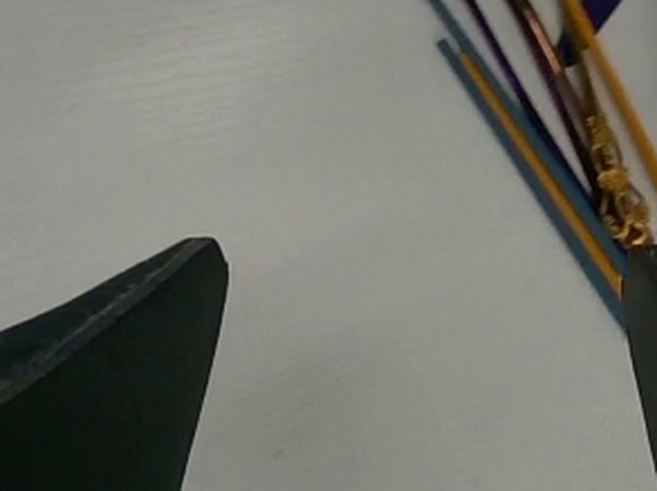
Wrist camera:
What depth does the camera see the spot at (402, 328) at?
Options: 580 mm | 353 mm

353 mm

What is the distance between the camera and the spot at (43, 281)?
Options: 483 mm | 293 mm

293 mm

Please report the distance between the lens and the spot at (431, 386).
Options: 117 mm | 361 mm | 206 mm | 634 mm

361 mm

Is the spot at (151, 335) in front of the spot at (10, 299), as seen from the camera?
Options: Yes | No

Yes

depth from camera for the spot at (153, 169)
Options: 158 mm | 82 mm | 304 mm

304 mm

Would you say the spot at (492, 418) sits under 800 mm away from the camera?
Options: Yes | No

Yes

